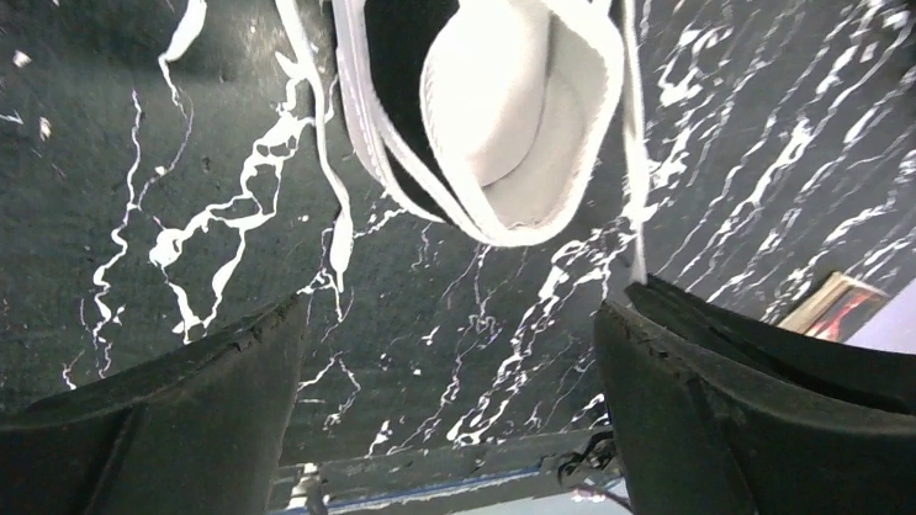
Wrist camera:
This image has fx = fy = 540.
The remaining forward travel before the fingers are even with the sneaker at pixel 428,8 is 5 cm.
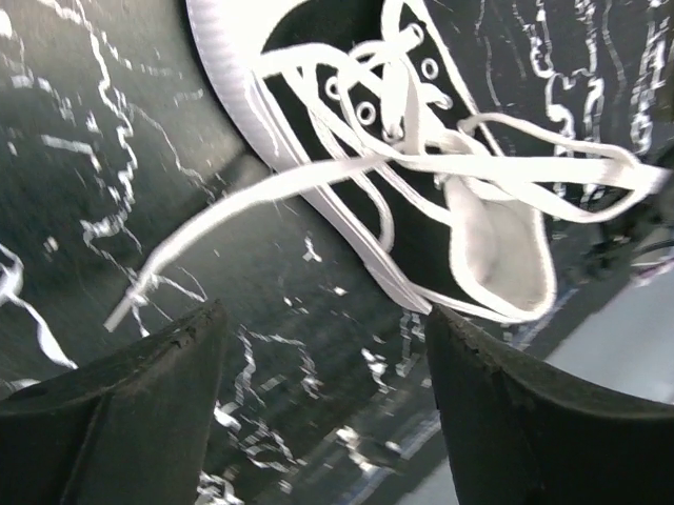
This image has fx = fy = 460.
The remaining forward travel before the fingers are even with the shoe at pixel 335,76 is 9 cm.
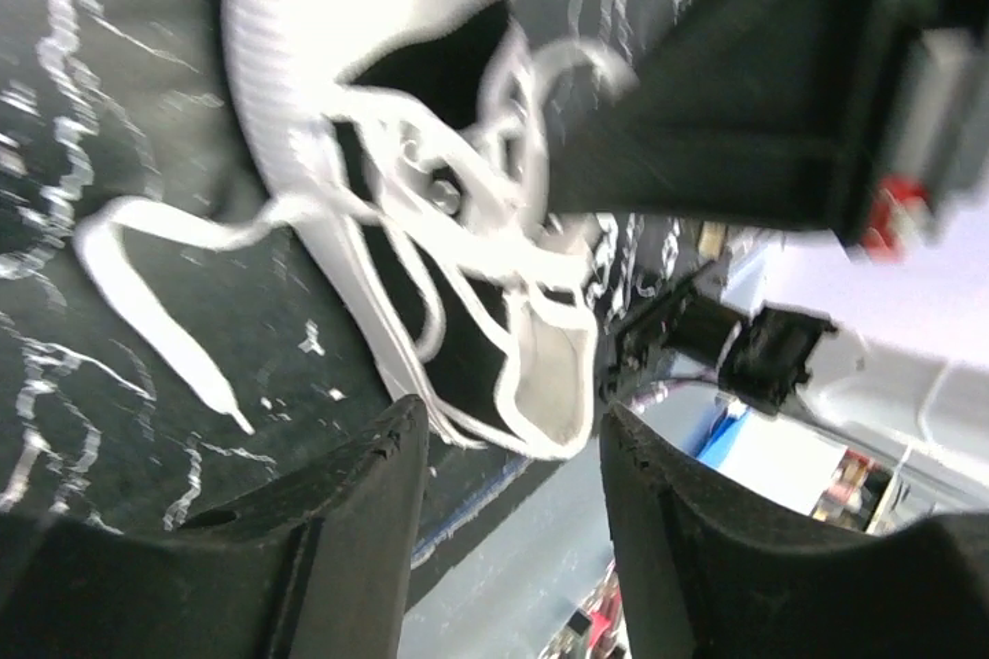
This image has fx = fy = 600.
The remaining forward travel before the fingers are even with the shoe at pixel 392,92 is 8 cm.
